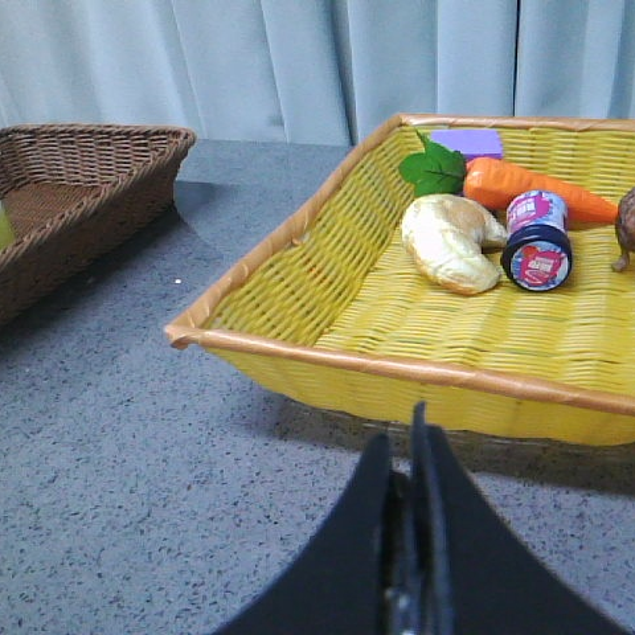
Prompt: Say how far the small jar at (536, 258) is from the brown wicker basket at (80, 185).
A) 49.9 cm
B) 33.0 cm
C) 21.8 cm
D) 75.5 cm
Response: A

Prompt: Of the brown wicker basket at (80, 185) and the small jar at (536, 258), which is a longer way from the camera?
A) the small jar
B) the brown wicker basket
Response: B

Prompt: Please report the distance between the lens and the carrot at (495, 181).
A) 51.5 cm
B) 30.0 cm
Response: A

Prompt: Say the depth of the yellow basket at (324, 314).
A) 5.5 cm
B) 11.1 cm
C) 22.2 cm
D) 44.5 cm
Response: D

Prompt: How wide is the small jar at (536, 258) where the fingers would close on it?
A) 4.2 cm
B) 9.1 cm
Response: A

